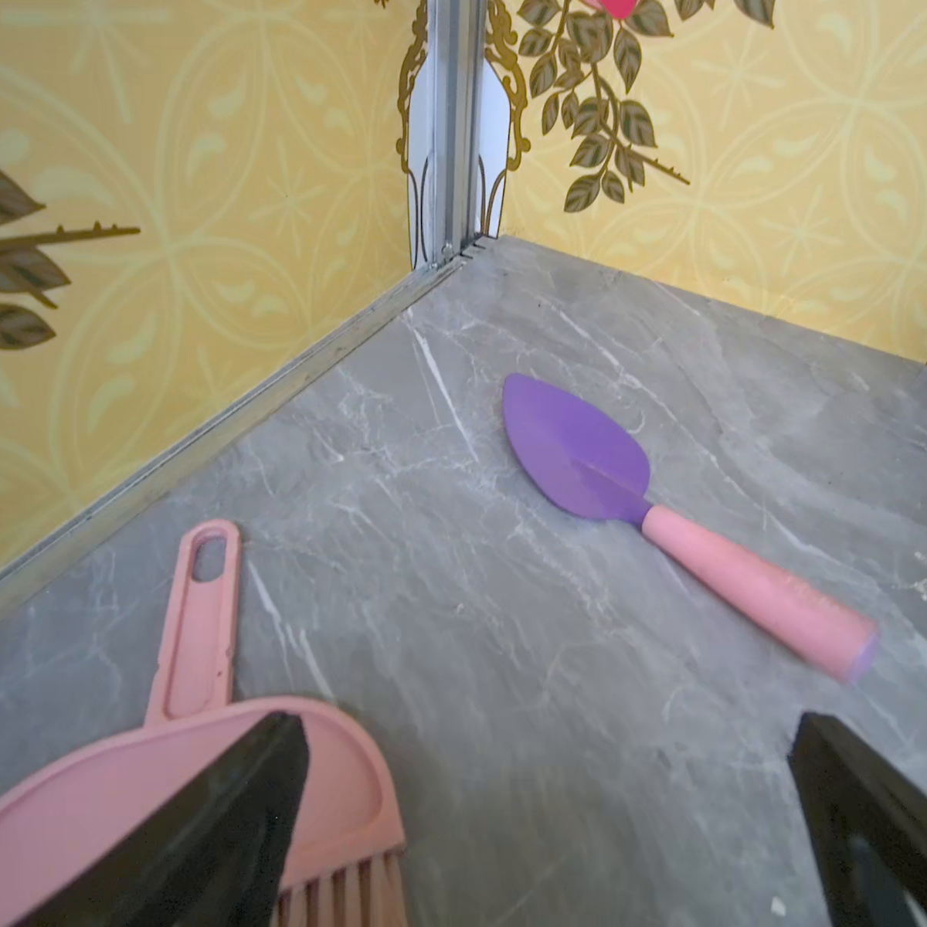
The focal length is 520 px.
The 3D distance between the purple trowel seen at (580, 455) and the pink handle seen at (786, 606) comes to 127 mm.
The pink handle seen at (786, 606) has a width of 23 mm.
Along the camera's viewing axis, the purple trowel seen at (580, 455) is 291 mm out.
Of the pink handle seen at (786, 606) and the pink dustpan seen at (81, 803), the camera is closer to the pink dustpan.
